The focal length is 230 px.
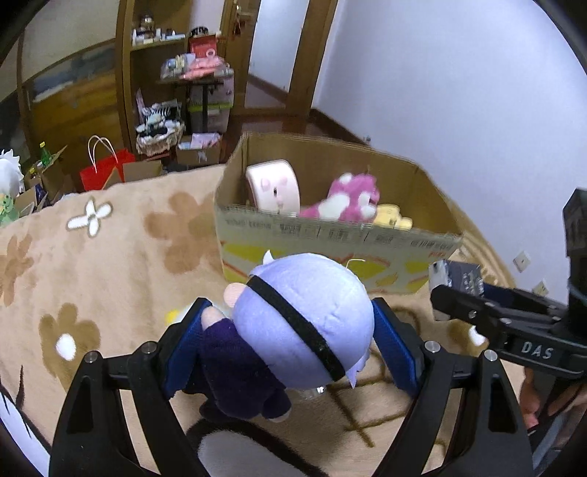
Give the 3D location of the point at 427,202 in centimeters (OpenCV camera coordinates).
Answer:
(17.8, -4.9, 25.3)

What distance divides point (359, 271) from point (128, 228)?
0.990 feet

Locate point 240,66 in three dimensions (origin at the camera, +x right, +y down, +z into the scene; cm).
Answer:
(-39.6, -136.0, 136.0)

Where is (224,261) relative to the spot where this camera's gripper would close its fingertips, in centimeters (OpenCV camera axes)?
(-6.2, -1.5, 7.9)

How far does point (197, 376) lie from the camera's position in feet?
0.27

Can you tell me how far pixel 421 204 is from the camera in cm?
26.6

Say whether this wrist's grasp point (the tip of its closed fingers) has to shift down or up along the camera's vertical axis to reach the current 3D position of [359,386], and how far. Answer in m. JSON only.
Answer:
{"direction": "down", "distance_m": 0.111}

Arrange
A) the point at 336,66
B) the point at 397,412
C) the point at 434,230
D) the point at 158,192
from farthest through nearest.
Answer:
1. the point at 336,66
2. the point at 158,192
3. the point at 434,230
4. the point at 397,412

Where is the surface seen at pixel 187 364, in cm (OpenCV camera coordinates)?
(-4.1, 5.0, 7.4)

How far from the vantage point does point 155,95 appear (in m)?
0.97

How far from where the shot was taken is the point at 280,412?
86 millimetres

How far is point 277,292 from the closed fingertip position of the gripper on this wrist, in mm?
42

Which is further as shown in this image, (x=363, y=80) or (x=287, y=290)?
(x=363, y=80)

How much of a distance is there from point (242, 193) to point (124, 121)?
1135mm

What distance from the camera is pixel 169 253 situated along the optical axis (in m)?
0.25

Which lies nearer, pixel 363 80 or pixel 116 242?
pixel 116 242

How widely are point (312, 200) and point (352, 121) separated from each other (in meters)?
1.61

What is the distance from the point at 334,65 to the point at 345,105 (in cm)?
42.6

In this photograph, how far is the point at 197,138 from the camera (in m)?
1.08

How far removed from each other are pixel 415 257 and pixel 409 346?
152 mm

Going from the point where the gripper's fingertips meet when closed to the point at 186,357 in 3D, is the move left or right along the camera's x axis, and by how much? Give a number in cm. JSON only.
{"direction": "left", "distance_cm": 4.1}

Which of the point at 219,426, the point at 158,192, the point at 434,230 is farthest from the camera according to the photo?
the point at 158,192

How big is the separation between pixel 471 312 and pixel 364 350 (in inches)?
3.32

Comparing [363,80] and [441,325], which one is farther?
[363,80]

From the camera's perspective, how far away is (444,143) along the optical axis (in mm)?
978

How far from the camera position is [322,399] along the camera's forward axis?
0.565ft

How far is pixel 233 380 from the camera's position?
0.250 feet
